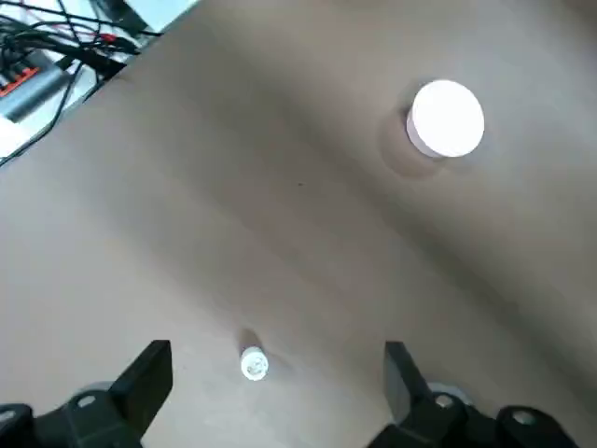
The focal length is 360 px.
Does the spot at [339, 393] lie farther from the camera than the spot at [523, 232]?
no
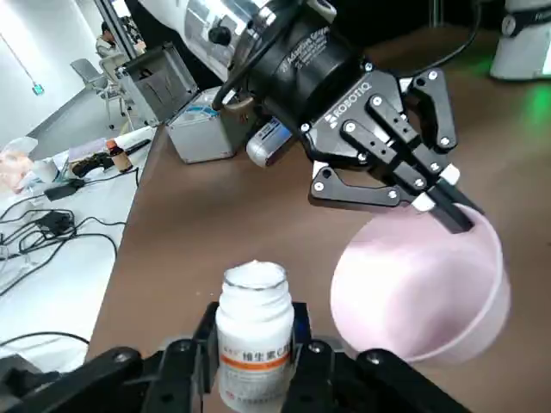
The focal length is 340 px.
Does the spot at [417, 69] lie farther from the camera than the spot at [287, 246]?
yes
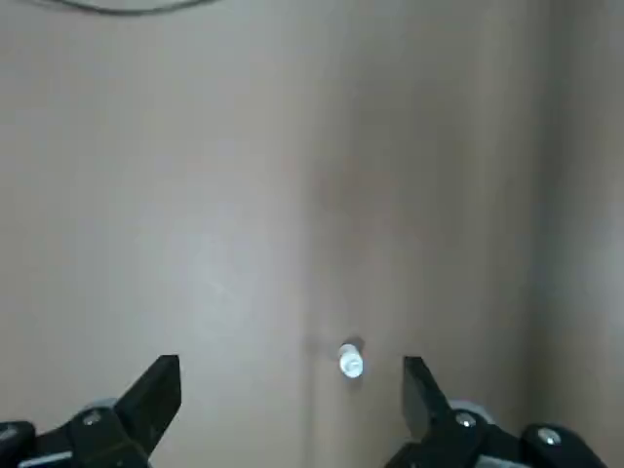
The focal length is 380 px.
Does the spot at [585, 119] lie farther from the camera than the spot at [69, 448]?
yes
